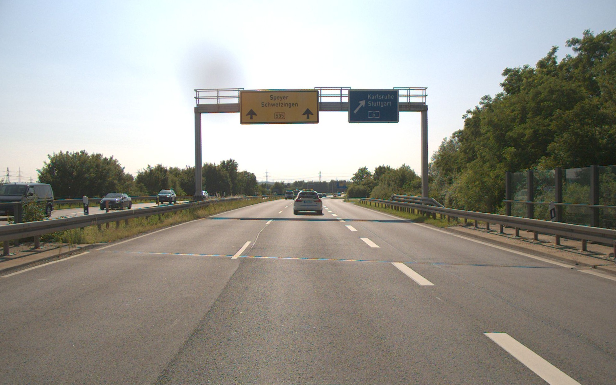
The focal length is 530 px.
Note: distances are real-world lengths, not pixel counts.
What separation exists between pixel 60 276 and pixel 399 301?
583 cm

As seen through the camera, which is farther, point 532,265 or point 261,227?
point 261,227

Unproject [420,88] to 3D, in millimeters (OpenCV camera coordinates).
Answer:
(7575, -6666, 35538)

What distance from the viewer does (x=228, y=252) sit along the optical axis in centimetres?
1330

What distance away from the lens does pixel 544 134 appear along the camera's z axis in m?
34.3

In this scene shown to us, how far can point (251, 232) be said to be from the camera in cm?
1915

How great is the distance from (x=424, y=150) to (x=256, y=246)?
23247mm

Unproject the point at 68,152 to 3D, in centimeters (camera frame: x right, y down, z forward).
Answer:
(-2492, -398, 5544)

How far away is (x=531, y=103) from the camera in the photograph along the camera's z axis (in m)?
36.9

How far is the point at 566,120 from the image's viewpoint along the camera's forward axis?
89.2 feet

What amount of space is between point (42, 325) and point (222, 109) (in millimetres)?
30299

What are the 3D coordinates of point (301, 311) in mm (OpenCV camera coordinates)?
(-83, 1444, 6766)

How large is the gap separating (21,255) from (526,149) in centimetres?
3480

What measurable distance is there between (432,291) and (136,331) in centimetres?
450

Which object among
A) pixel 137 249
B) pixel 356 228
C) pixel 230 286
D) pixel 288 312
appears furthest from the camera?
pixel 356 228

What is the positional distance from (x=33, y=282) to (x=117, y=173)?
60773 mm

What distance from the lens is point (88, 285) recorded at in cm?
843

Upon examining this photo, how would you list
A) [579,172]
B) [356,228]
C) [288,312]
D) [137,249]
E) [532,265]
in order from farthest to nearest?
[579,172]
[356,228]
[137,249]
[532,265]
[288,312]

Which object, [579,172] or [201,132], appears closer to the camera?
[579,172]

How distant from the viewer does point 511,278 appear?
9450 millimetres

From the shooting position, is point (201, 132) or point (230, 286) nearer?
point (230, 286)

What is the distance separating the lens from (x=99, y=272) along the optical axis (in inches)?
382

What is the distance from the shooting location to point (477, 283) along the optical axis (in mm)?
8757
